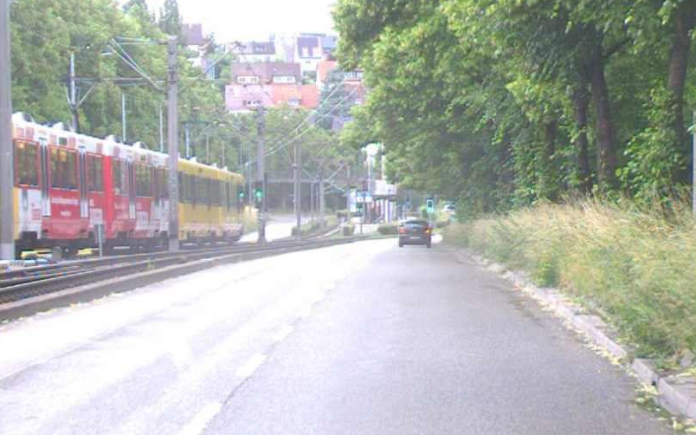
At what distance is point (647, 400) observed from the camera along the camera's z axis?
69.7ft

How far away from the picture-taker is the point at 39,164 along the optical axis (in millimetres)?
63467

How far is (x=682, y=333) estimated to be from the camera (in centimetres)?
2346

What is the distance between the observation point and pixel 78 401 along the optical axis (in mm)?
20290

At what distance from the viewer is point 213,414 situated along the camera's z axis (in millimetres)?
19422

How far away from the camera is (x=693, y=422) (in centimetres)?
1947

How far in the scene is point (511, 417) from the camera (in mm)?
19707

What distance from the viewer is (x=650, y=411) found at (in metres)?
20.3
